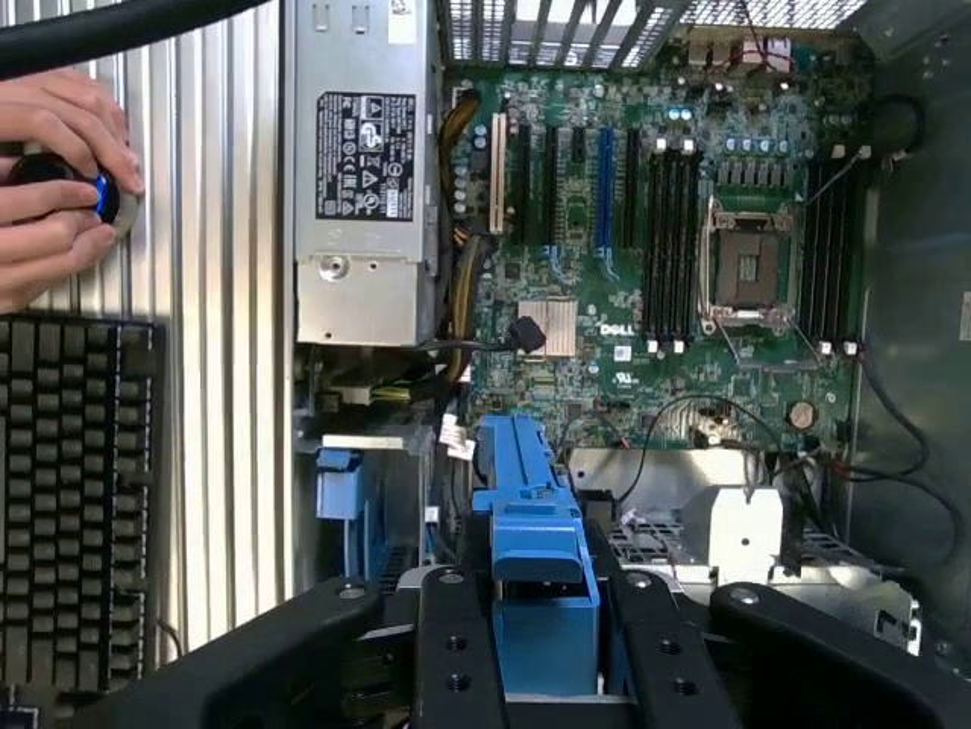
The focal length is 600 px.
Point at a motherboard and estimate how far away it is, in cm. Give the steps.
Pixel: (653, 228)
Edges: (656, 445), (661, 56)
Apparent size = sqrt((661 - 656)**2 + (445 - 56)**2) = 389 px
Real size ~ 29.9 cm
Distance from the camera = focal length * real size / apparent size = 600 * 29.9 / 389 = 46.1 cm
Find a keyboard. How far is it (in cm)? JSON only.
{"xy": [76, 486], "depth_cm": 45.6}
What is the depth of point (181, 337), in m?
0.484
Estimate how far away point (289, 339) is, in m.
0.310
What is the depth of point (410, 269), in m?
0.312
